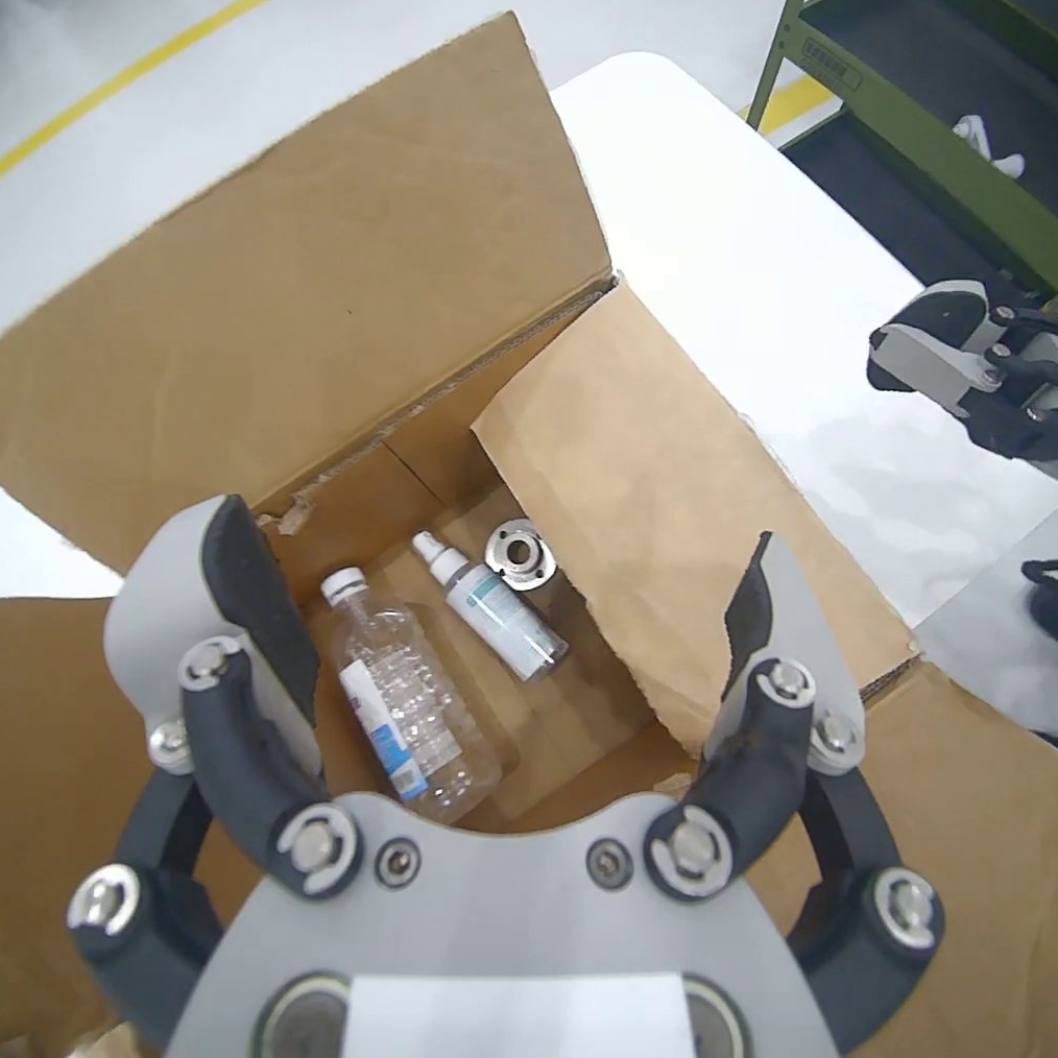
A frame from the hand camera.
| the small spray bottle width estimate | 4.0 cm |
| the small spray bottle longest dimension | 14.6 cm |
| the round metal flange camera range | 39.5 cm |
